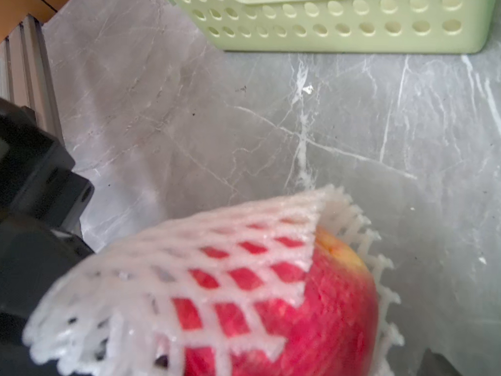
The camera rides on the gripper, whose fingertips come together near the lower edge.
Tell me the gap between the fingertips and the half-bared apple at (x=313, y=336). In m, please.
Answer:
0.025 m
